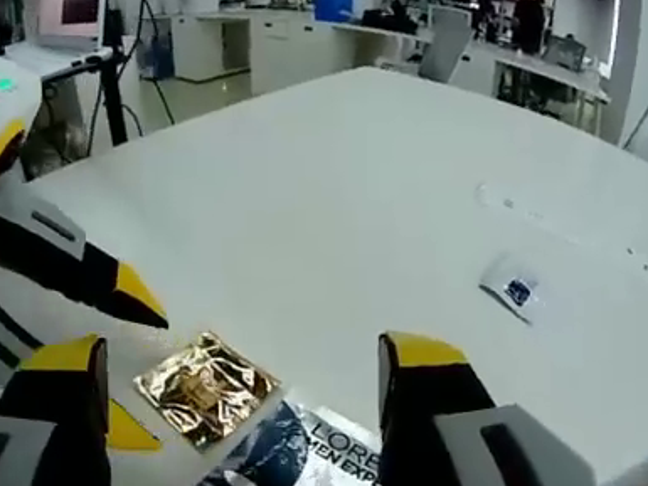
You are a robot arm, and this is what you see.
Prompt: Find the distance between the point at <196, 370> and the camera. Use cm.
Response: Somewhere near 20.5 centimetres.

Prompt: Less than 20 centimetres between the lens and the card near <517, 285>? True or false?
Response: false

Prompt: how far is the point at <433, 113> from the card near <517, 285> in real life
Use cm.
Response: It's about 47.1 centimetres.

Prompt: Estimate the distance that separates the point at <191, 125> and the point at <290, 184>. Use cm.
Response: About 24.1 centimetres.

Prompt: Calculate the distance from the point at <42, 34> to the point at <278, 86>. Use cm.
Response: Just about 232.9 centimetres.

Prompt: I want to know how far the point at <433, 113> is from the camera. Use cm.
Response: Approximately 66.0 centimetres.

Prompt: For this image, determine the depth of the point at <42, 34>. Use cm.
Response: Roughly 45.6 centimetres.

